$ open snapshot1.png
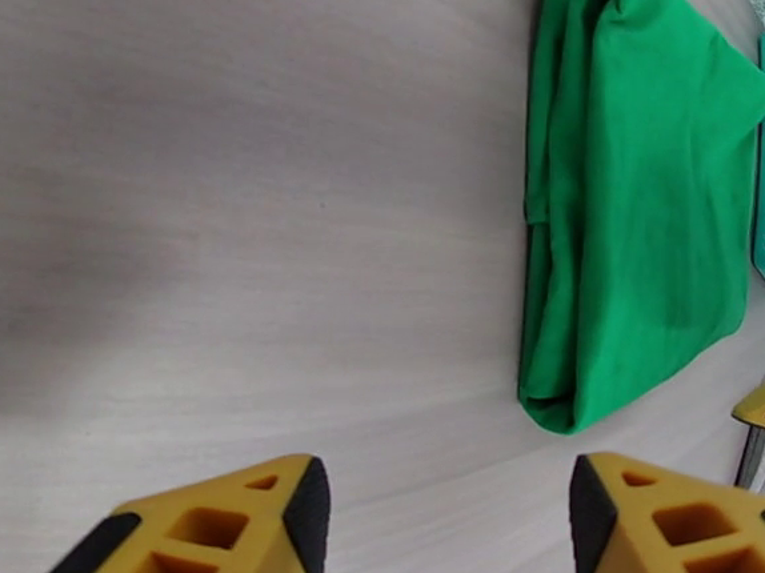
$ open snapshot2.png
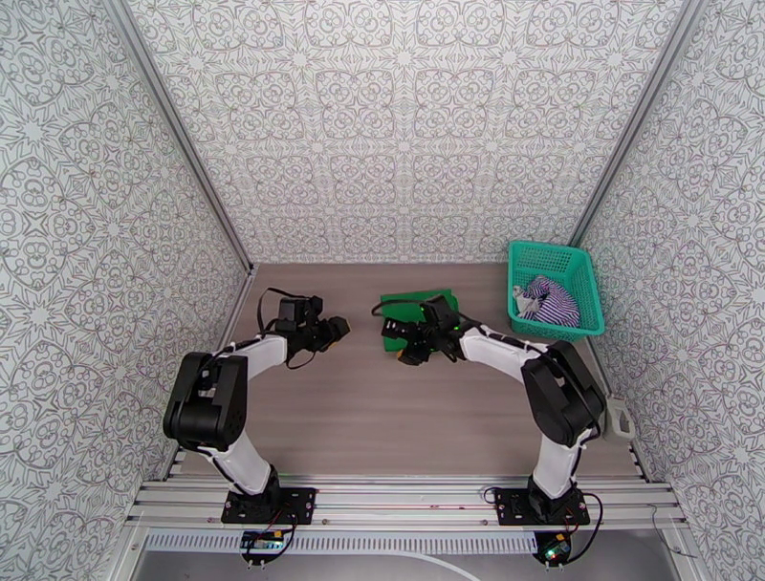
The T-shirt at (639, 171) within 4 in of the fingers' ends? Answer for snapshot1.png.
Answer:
No
